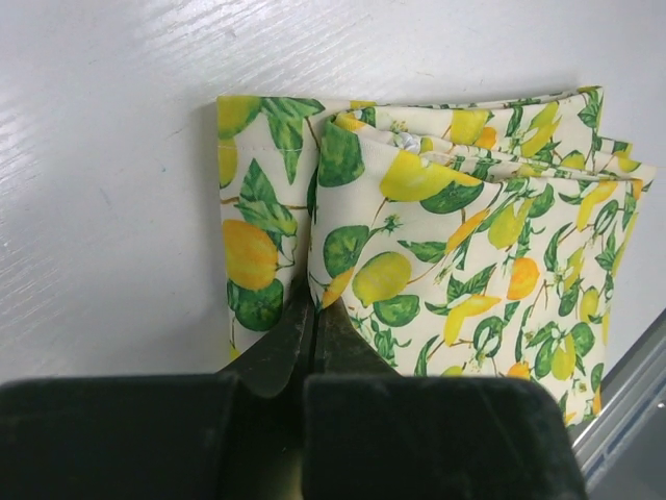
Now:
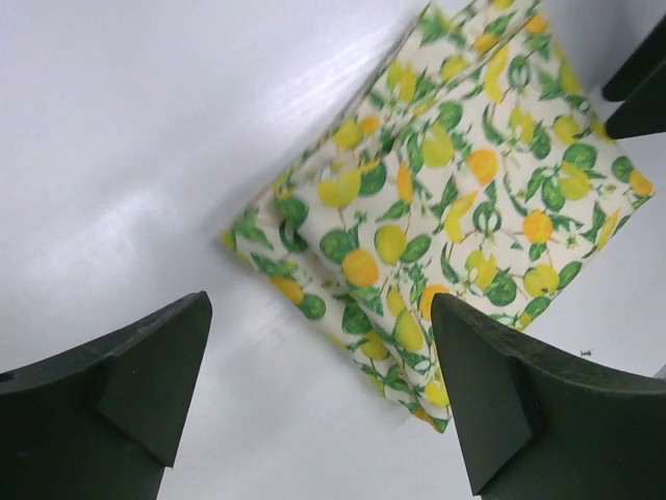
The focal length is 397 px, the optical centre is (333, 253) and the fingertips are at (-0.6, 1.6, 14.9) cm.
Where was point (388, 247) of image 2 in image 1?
[376, 278]
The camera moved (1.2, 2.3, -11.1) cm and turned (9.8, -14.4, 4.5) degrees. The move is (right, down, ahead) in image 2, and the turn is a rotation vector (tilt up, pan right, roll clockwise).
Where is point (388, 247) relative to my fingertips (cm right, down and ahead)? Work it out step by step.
Same point in image 1: (376, 278)
Lens distortion: small
Without the rotation = (376, 278) rotated by (-9.8, 14.4, -4.5) degrees = (490, 344)
Parallax in x = 490 − 388 = 102 px
Pixels from centre = 490 − 333 = 157 px
Depth = (focal length × move right − pixels from centre × move ahead) / parallax = (397 × 1.2 − 157 × (-11.1)) / 102 = (476.4 − (-1742.7)) / 102 = 2219.1 / 102 = 21.8 cm
Right of the camera = (x − centre x) × depth / focal length = (388 − 333) × 21.8 / 397 = 3.0 cm
Down from the camera = (y − centre y) × depth / focal length = (247 − 253) × 21.8 / 397 = -0.3 cm
Offset = (right, down, depth) − fingertips = (3.0, -0.3, 21.8) − (-0.6, 1.6, 14.9) = (3.6, -1.9, 6.9) cm
Between the fingers? no
